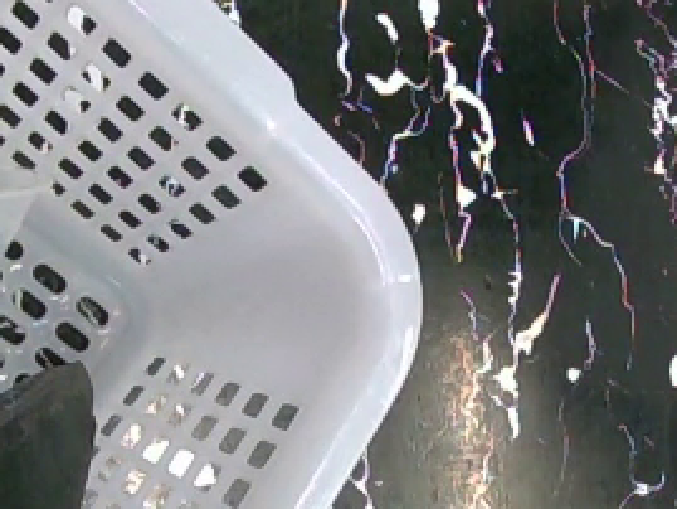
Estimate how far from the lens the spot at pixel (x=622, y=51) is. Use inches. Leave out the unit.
15.8
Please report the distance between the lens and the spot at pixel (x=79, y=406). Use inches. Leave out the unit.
5.7
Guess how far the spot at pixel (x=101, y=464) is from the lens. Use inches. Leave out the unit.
10.7
